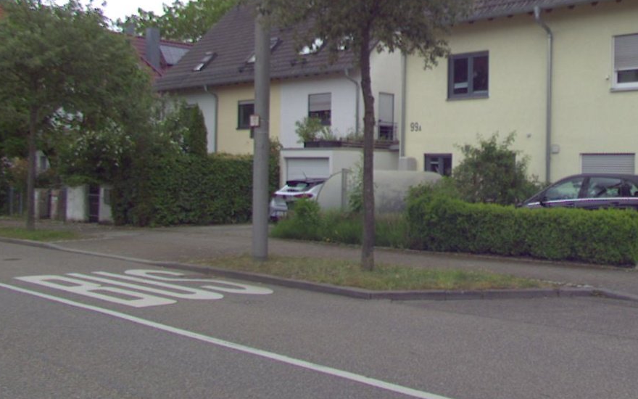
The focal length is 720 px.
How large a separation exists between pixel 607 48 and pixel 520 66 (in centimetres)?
240

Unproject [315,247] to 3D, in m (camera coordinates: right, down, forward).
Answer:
(-0.02, 1.03, 16.62)

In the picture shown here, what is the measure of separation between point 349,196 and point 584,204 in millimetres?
5350

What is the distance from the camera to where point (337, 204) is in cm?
1797

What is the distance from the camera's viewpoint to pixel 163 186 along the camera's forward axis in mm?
22337

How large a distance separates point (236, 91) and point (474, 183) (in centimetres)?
2054

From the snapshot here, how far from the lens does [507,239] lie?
1251 centimetres

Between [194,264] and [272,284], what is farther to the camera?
[194,264]

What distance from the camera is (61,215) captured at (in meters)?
26.4

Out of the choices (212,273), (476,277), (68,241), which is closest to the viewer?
(476,277)

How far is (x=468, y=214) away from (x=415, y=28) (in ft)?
14.1

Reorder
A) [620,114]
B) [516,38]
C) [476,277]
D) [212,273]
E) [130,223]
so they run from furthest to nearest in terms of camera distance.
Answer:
[130,223] → [516,38] → [620,114] → [212,273] → [476,277]

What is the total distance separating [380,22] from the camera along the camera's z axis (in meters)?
11.6

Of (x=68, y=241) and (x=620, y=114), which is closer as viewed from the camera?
(x=620, y=114)

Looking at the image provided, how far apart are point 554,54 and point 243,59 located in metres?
20.3

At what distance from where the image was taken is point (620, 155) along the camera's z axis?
52.6ft

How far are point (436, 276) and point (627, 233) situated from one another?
3.09 m

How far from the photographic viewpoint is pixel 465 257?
13425 millimetres

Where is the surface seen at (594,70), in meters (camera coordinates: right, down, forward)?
(6.57, -3.00, 16.47)

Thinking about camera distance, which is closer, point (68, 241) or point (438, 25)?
point (438, 25)

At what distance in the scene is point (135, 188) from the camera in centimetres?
2237

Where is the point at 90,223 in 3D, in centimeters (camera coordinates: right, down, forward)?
(-737, 75, 2521)

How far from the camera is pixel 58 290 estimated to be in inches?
446
